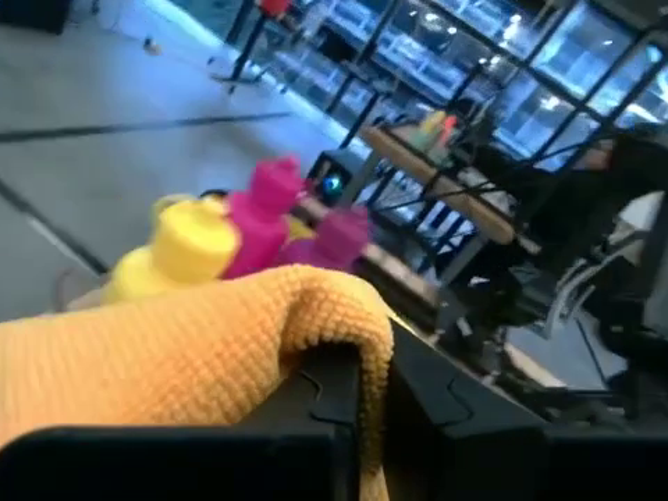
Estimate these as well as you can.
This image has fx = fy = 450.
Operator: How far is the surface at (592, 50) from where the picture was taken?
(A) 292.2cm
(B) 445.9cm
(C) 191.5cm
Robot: (A)
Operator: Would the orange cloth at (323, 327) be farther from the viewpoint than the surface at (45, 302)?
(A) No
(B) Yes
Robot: (A)
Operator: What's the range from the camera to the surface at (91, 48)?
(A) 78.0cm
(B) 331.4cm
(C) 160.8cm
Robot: (B)
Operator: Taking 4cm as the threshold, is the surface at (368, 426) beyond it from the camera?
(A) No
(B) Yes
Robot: (B)
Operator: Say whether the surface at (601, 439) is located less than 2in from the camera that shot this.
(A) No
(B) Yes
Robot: (B)
